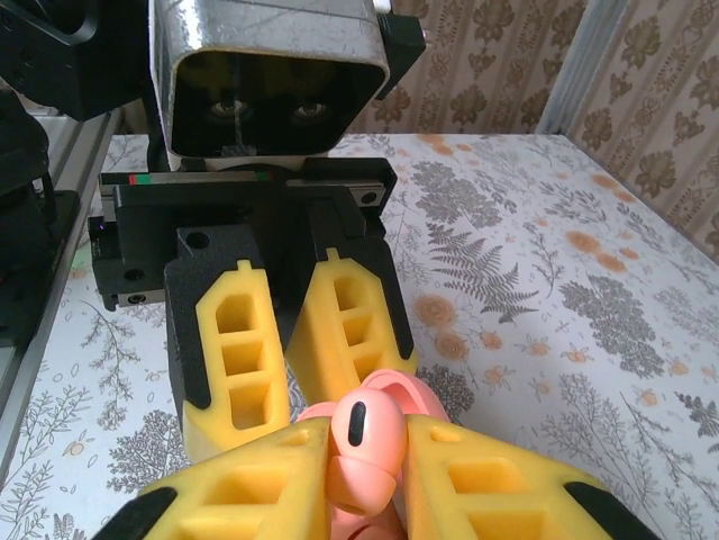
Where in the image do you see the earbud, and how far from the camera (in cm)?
(365, 432), 8.0 cm

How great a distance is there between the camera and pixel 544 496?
60 millimetres

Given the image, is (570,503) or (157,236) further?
(157,236)

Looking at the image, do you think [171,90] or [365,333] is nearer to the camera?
[171,90]

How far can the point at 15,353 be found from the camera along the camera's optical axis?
32.6 cm

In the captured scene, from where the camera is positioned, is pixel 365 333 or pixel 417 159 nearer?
pixel 365 333

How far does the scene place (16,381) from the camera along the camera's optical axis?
31.1 cm

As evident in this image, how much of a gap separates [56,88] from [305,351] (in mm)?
158

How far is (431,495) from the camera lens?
6.1cm

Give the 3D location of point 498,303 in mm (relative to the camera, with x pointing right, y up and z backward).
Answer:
(133, -33, -429)

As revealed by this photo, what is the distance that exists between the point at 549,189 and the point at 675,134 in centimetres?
19.5

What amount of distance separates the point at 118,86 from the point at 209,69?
152 mm

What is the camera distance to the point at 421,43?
0.10 meters

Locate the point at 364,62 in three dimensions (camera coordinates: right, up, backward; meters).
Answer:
(0.000, 0.041, -0.086)

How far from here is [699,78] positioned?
22.58 inches

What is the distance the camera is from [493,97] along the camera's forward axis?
0.76 m

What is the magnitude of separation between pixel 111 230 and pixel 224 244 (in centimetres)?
4.1

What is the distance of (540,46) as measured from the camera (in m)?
0.71
